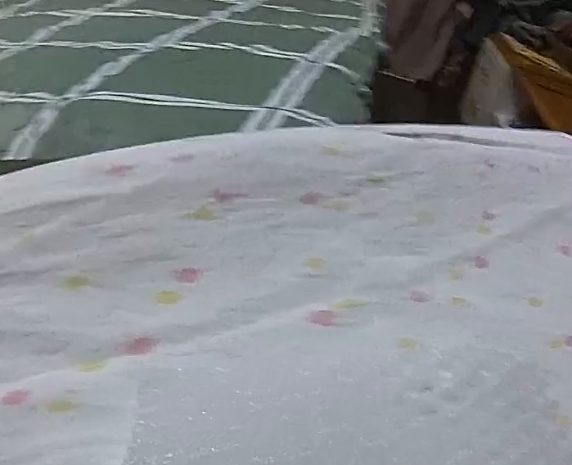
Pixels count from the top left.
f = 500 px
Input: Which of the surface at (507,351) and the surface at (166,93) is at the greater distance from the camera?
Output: the surface at (166,93)
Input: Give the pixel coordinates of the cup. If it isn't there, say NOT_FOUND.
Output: NOT_FOUND
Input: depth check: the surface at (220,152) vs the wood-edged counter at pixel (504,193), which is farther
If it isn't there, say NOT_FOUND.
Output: NOT_FOUND
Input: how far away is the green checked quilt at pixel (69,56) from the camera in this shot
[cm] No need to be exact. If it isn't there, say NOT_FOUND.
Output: 92 cm
